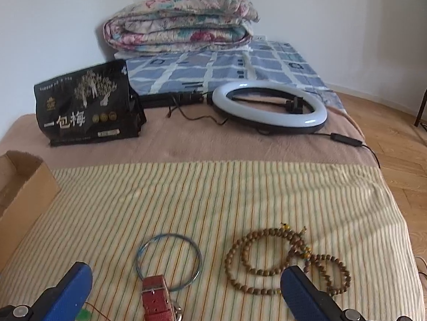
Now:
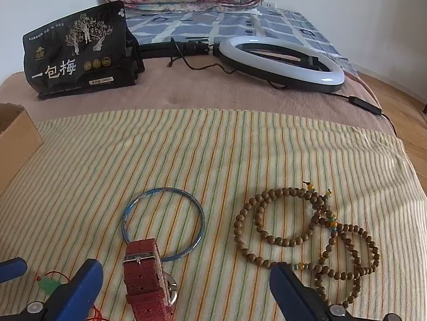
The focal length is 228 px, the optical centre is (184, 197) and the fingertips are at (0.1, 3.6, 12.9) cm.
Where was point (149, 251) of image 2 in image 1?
[160, 284]
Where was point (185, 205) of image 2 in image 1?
[186, 247]
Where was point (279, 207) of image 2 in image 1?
[261, 245]
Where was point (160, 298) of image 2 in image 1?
[168, 316]
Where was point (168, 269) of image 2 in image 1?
[174, 297]
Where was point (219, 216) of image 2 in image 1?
[213, 254]
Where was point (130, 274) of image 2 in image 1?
[146, 301]
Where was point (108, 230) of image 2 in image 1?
[125, 267]
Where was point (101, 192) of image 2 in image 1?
[117, 236]
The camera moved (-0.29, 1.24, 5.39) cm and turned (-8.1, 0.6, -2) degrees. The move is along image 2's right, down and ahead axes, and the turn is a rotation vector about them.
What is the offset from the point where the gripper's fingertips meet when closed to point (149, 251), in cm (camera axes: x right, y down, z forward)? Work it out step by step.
Match in image 1: (160, 284)
Lens distortion: small
With the camera's turn undone = (160, 284) rotated by (8.1, -0.6, 2) degrees = (156, 248)
Parallax in x = 156 - 149 = 7 px, too small to triangulate
Depth ~ 13.3 cm
Right of the camera = (x - centre x) * depth / focal length = (149 - 184) * 13.3 / 228 = -2.0 cm
Down from the camera = (y - centre y) * depth / focal length = (251 - 197) * 13.3 / 228 = 3.2 cm
Offset = (right, down, depth) - fingertips = (-2.0, 3.2, 13.3) - (0.1, 3.6, 12.9) = (-2.1, -0.4, 0.4) cm
If I closed now, would that point be between the fingertips? maybe
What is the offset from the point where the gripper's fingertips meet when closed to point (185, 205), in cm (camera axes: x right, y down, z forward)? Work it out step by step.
Match in image 1: (186, 247)
Lens distortion: small
With the camera's turn undone = (186, 247) rotated by (8.1, -0.6, 2) degrees = (182, 214)
Parallax in y = 214 - 205 = 9 px, too small to triangulate
Depth ~ 20.1 cm
Right of the camera = (x - centre x) * depth / focal length = (185 - 184) * 20.1 / 228 = 0.1 cm
Down from the camera = (y - centre y) * depth / focal length = (205 - 197) * 20.1 / 228 = 0.7 cm
Offset = (right, down, depth) - fingertips = (0.1, 0.7, 20.1) - (0.1, 3.6, 12.9) = (0.0, -2.9, 7.2) cm
If I closed now, would that point be between the fingertips? no
